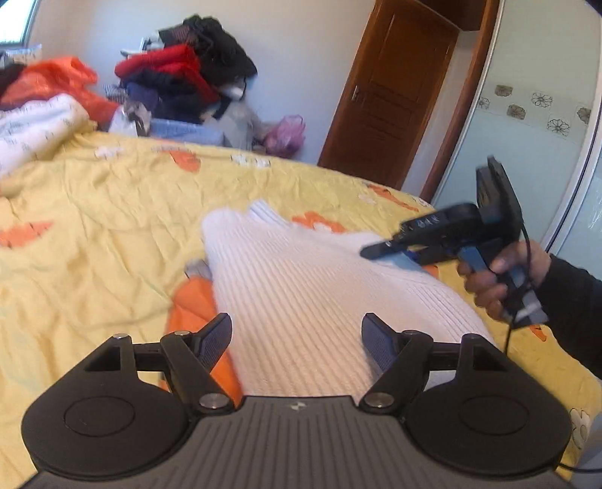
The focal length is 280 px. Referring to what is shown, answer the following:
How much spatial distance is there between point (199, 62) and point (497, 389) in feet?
6.243

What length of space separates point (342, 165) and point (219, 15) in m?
1.758

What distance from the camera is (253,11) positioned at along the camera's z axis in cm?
163.2

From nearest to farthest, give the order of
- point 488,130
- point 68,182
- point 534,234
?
point 68,182, point 534,234, point 488,130

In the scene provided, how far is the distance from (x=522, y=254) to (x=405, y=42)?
2635 millimetres

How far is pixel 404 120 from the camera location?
7.636ft

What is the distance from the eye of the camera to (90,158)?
14.85 inches

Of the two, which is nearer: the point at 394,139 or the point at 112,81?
the point at 112,81

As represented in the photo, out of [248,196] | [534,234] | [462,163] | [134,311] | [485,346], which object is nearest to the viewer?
[485,346]

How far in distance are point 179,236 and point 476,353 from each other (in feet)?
1.007

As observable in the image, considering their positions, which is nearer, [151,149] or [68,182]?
[68,182]

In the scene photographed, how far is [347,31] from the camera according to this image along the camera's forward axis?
1.837 metres

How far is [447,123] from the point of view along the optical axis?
2.098m

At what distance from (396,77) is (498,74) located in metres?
1.274

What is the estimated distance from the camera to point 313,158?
8.009ft

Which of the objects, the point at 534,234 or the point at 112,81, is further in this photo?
the point at 112,81

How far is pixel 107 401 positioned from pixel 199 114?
1797 millimetres

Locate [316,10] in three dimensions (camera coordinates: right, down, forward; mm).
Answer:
(163, -1988, 1700)

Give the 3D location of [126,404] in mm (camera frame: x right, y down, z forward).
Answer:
(-41, 37, 51)

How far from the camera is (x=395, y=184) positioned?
266.8 centimetres

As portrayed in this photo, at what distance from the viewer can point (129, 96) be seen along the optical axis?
1193 millimetres

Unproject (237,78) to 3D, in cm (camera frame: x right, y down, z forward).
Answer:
(-42.3, -123.6, 172.9)

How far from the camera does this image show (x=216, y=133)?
0.798 metres
